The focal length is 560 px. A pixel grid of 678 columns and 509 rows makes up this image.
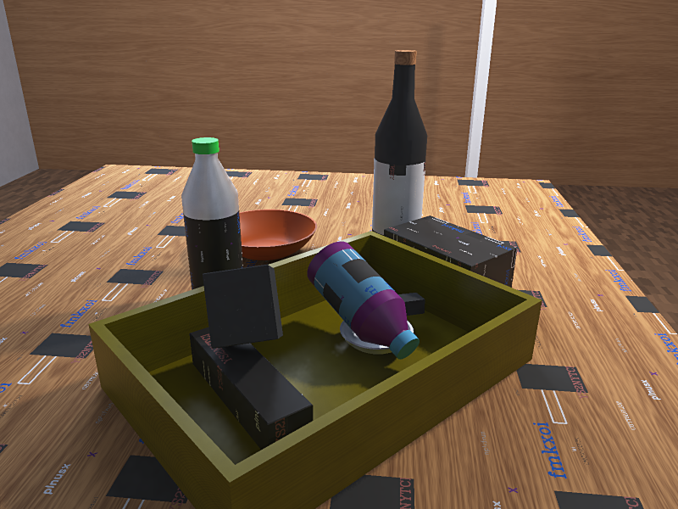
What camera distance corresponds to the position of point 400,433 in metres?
0.488

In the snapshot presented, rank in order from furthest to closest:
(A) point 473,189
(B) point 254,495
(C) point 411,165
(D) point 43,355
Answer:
(A) point 473,189, (C) point 411,165, (D) point 43,355, (B) point 254,495

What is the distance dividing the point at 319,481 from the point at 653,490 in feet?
0.893

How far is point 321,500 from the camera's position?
440 mm

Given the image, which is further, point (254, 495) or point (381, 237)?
point (381, 237)

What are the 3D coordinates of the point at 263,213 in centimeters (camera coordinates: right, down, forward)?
(-12.7, -6.9, 94.8)

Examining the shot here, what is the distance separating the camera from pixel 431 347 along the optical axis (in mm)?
640

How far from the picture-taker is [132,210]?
1.061m

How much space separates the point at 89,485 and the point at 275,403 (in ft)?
0.530

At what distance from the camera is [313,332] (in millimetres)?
668

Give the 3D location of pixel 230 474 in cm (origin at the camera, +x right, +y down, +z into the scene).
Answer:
(-7.1, 14.5, 37.1)

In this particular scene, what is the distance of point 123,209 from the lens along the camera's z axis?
1069 millimetres

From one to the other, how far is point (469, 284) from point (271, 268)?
239 millimetres

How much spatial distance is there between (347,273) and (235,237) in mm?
158

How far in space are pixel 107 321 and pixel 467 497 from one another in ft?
1.200

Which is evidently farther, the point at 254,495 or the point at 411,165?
the point at 411,165

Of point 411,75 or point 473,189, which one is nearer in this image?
point 411,75

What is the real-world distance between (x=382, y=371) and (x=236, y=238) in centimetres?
24.1

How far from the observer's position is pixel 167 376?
58.7 cm

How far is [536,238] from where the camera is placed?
949 millimetres

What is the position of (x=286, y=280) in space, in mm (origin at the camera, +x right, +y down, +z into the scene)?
(-64, 31, 682)

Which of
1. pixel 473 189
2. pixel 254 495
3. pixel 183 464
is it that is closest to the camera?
pixel 254 495

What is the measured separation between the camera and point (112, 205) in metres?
1.087
